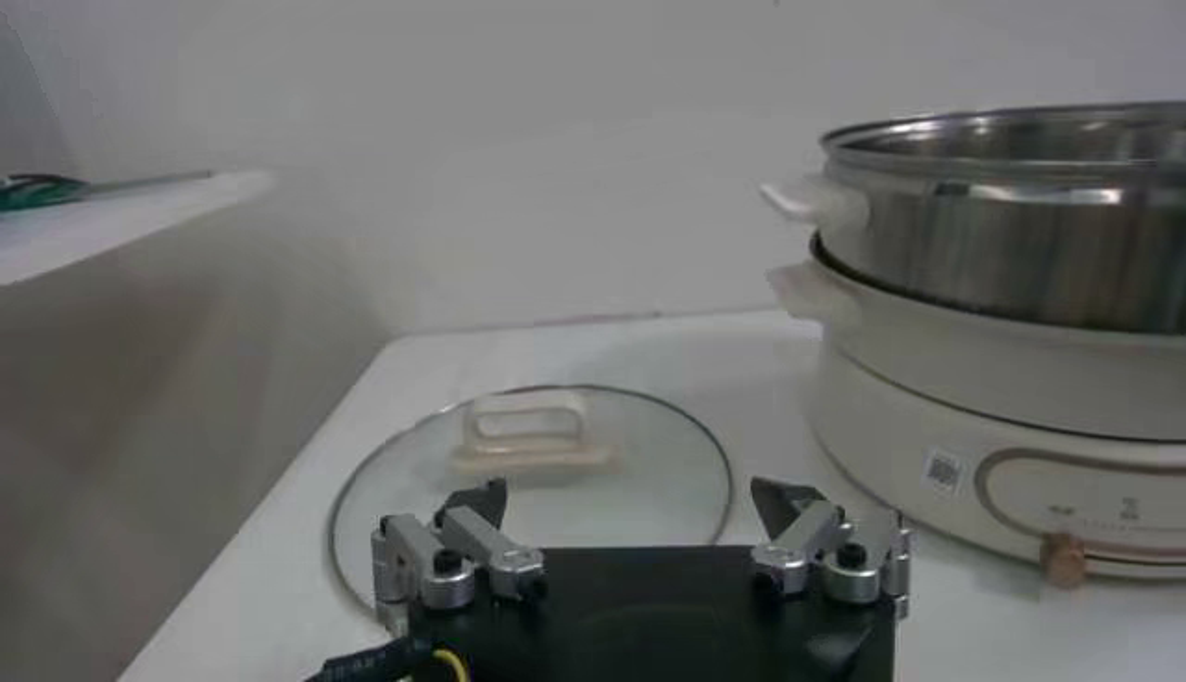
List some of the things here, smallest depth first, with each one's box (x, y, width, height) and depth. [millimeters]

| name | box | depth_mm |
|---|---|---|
| stainless steel steamer pot | [763, 102, 423, 233] | 258 |
| white electric cooker | [769, 250, 417, 336] | 299 |
| white shelf | [0, 170, 272, 115] | 329 |
| glass pot lid | [328, 385, 404, 223] | 459 |
| green object | [0, 174, 89, 39] | 473 |

